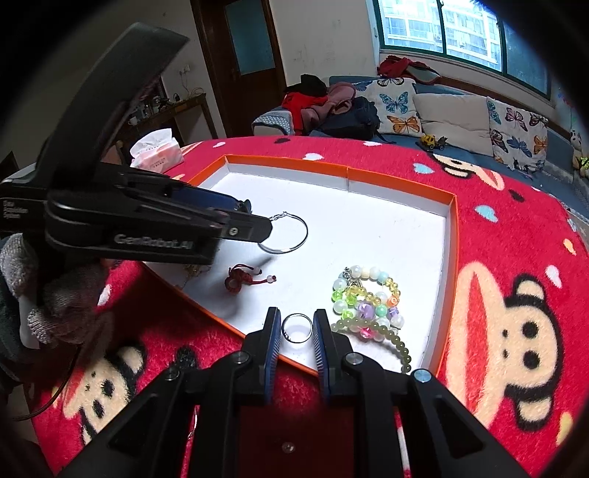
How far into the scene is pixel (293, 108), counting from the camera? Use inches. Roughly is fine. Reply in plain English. Pixel (293, 108) appears at a camera distance of 46 inches.
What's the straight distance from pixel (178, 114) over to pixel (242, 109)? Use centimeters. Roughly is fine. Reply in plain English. As the crow flies, pixel (178, 114) to pixel (242, 109) is 74 centimeters.
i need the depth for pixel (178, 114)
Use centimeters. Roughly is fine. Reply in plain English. The estimated depth of pixel (178, 114) from the camera is 175 centimeters.
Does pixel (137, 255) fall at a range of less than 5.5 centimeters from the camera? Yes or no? No.
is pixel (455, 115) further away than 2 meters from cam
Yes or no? No.
